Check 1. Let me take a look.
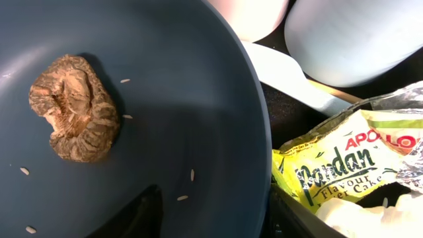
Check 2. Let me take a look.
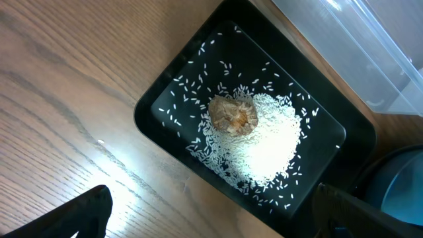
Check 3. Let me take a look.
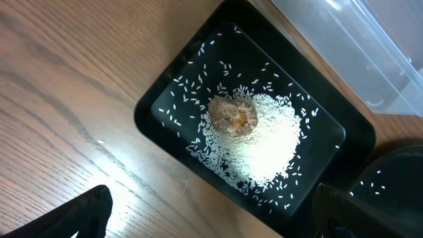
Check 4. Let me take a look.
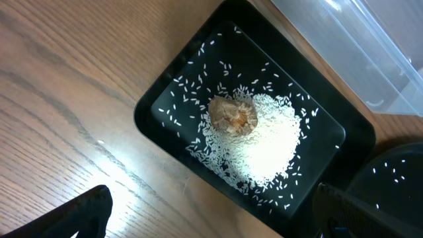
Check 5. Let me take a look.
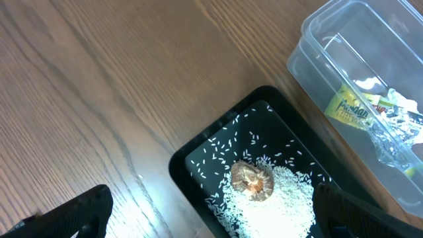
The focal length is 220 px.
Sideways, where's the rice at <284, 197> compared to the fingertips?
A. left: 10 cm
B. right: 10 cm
B
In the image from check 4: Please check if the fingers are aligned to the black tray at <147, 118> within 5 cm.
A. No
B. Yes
A
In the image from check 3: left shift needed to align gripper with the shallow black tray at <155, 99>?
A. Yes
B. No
A
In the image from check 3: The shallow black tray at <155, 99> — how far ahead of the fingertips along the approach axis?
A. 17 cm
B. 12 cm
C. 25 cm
A
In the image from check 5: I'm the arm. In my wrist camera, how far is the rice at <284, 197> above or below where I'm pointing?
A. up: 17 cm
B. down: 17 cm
B
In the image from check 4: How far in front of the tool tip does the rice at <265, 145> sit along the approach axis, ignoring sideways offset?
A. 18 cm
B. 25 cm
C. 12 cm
A
